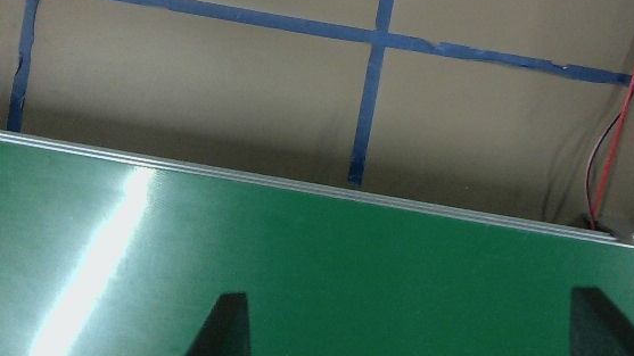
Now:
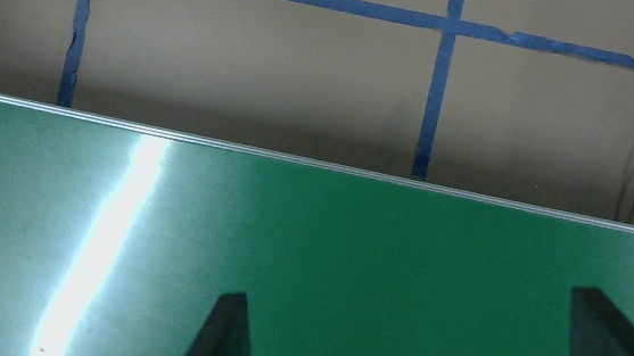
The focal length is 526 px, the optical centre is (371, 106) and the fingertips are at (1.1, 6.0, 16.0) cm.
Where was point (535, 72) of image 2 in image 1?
[461, 80]
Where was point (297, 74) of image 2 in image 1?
[235, 90]
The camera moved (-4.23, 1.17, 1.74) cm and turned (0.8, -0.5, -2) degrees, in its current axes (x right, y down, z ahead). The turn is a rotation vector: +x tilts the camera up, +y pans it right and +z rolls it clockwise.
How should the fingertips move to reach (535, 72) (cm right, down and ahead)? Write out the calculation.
Same point in image 1: (461, 80)
Lens distortion: small
Corrected for the turn = (461, 80) rotated by (-0.8, 0.5, 2) degrees = (466, 91)
Parallax in x = 466 − 535 = -69 px
Pixels from centre = 466 − 371 = 95 px
Depth = (focal length × move right − pixels from centre × move ahead) / parallax = (526 × (-4.23) − 95 × 1.74) / (-69) = (-2224.98 − 165.3) / (-69) = -2390.28 / (-69) = 34.6 cm
Right of the camera = (x − centre x) × depth / focal length = (535 − 371) × 34.6 / 526 = 10.8 cm
Down from the camera = (y − centre y) × depth / focal length = (72 − 106) × 34.6 / 526 = -2.2 cm
From the fingertips = (right, down, depth) − fingertips = (10.8, -2.2, 34.6) − (1.1, 6.0, 16.0) = (9.7, -8.2, 18.6) cm
Between the fingers? no
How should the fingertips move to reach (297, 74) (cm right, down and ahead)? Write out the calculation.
Same point in image 1: (235, 90)
Lens distortion: small
Corrected for the turn = (235, 90) rotated by (-0.8, 0.5, 2) degrees = (240, 93)
Parallax in x = 240 − 297 = -57 px
Pixels from centre = 240 − 371 = -131 px
Depth = (focal length × move right − pixels from centre × move ahead) / parallax = (526 × (-4.23) − (-131) × 1.74) / (-57) = (-2224.98 − (-227.94)) / (-57) = -1997.04 / (-57) = 35.0 cm
Right of the camera = (x − centre x) × depth / focal length = (297 − 371) × 35.0 / 526 = -4.9 cm
Down from the camera = (y − centre y) × depth / focal length = (74 − 106) × 35.0 / 526 = -2.1 cm
From the fingertips = (right, down, depth) − fingertips = (-4.9, -2.1, 35.0) − (1.1, 6.0, 16.0) = (-6.0, -8.1, 19.0) cm
Between the fingers? no
